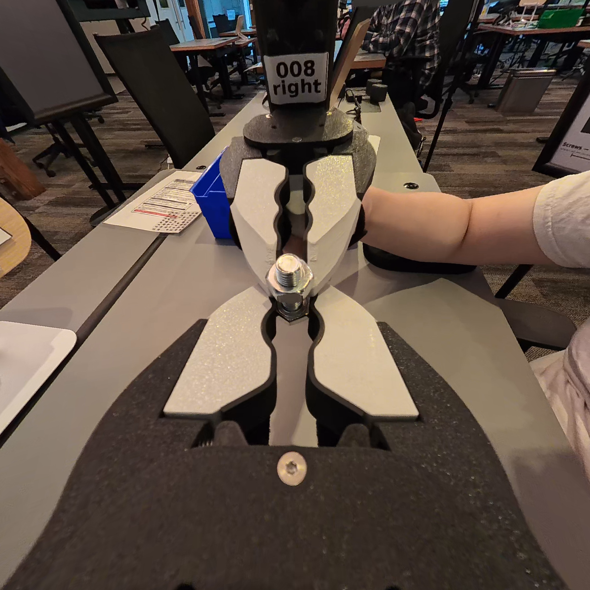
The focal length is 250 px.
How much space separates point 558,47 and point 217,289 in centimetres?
698.0

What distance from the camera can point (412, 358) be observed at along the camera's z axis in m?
0.080

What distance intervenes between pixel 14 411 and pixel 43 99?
73.6cm

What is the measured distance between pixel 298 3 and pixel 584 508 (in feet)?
1.384

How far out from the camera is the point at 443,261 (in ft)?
1.236

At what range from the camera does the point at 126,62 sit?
857mm

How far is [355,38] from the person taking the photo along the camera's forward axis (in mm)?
586

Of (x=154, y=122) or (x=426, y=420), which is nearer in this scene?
(x=426, y=420)

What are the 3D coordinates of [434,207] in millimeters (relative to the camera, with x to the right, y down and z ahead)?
(186, -117, 332)

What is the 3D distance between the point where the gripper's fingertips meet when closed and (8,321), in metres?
0.486

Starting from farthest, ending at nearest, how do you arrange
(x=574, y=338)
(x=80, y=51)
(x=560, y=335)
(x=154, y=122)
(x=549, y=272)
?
(x=549, y=272) → (x=154, y=122) → (x=80, y=51) → (x=560, y=335) → (x=574, y=338)

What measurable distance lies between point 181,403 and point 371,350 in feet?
0.194

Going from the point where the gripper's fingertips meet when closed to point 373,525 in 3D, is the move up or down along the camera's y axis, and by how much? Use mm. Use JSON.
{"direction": "down", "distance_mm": 47}

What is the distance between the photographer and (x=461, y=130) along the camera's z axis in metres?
2.841

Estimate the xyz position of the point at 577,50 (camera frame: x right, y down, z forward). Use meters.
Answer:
(4.453, -3.852, 3.905)

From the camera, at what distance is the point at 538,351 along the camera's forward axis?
105.9cm

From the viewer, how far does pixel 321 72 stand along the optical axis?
155 millimetres

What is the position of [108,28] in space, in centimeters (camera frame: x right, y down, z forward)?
(-330.7, -472.8, 438.5)

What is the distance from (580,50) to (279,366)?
6.989m

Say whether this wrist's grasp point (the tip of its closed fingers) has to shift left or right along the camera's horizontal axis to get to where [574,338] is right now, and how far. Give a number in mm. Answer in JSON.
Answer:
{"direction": "right", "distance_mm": 344}

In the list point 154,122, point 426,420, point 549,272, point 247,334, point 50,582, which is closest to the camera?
point 50,582

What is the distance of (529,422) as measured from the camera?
25.8 centimetres

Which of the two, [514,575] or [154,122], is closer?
[514,575]

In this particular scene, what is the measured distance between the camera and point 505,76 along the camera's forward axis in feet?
13.769

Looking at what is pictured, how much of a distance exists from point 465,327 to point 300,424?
10.01 inches

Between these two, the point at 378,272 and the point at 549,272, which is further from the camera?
the point at 549,272

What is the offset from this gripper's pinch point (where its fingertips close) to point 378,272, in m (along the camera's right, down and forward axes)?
(0.140, -0.030, 0.269)
